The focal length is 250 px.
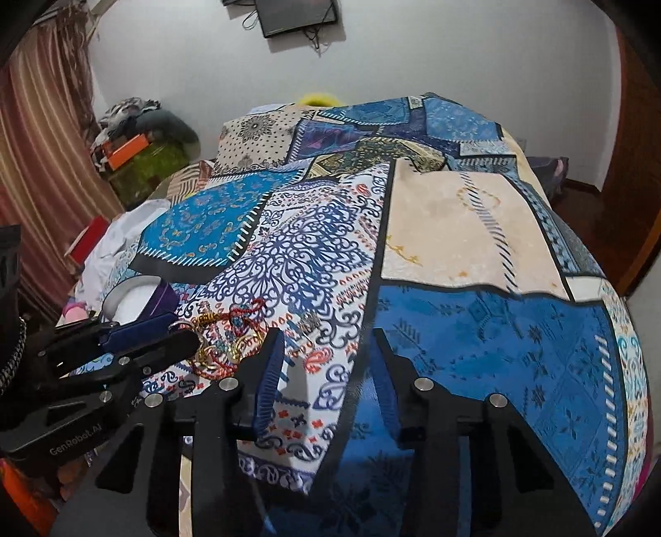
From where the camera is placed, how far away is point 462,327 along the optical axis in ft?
0.409

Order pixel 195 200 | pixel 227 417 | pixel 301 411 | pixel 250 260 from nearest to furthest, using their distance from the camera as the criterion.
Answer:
pixel 227 417 < pixel 301 411 < pixel 250 260 < pixel 195 200

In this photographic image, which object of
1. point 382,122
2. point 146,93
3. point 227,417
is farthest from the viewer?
point 146,93

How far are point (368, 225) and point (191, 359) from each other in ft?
0.554

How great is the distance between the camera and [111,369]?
0.086 meters

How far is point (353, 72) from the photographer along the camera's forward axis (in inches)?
40.47

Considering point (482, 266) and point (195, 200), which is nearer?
point (482, 266)

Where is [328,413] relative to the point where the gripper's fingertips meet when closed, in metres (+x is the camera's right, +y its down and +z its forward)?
(0.002, 0.028, -0.024)

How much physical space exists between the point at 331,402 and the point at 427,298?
0.083 metres

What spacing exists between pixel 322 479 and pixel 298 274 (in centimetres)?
13.0

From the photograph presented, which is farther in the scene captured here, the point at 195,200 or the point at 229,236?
the point at 195,200

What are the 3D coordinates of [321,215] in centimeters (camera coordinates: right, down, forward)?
(0.0, -4.9, 21.1)

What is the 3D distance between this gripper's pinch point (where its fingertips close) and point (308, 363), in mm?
15

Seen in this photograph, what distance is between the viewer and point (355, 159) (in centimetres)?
39.9

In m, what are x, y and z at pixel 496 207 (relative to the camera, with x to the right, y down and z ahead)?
(0.182, -0.069, 0.215)

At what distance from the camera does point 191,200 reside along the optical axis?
14.59 inches

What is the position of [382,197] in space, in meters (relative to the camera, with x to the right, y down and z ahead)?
(0.057, -0.071, 0.229)

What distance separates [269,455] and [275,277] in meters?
0.117

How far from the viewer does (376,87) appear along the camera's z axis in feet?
3.524

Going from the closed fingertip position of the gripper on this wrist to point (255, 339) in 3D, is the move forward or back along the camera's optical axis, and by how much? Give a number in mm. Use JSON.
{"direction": "forward", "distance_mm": 22}

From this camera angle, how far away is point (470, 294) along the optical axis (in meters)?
0.140

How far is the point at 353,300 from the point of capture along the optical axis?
15.3 centimetres

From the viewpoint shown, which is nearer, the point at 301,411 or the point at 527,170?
the point at 301,411

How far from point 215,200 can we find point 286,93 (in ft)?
3.991

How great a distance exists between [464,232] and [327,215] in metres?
0.120

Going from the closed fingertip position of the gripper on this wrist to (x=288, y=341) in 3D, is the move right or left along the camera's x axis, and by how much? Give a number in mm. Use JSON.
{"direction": "left", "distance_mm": 21}

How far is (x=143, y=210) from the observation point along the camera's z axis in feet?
2.708
